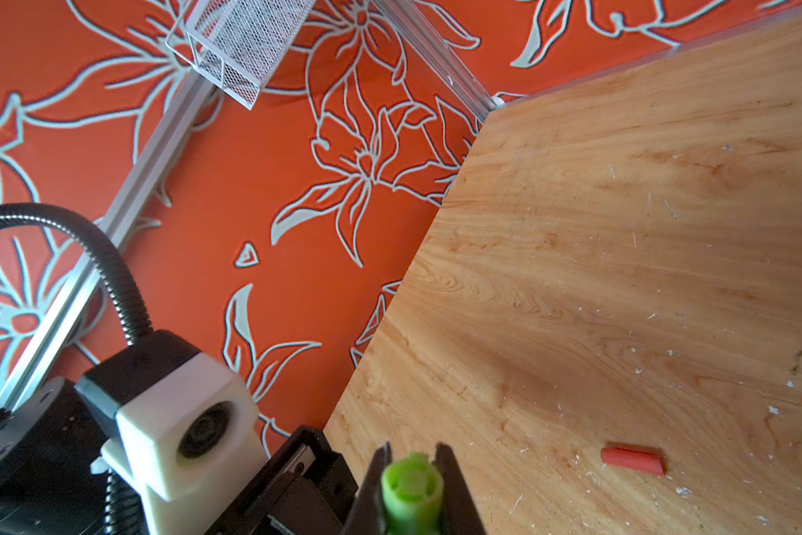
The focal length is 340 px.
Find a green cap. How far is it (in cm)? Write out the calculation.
Position in the image: (412, 484)
Endpoints: (387, 517), (438, 517)
Apparent span = 438 - 387 = 51 px
True span: about 1.0 cm
Distance = focal length * true span / apparent span = 340 * 1.0 / 51 = 6.7 cm
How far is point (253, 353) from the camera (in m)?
0.60
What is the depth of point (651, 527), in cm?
23.3
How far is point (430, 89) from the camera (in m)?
0.67
